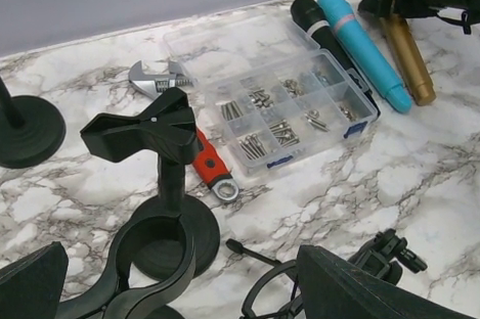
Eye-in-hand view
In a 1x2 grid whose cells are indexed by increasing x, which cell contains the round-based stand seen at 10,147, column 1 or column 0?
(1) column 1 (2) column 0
(2) column 0
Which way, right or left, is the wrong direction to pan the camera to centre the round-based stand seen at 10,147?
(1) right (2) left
(1) right
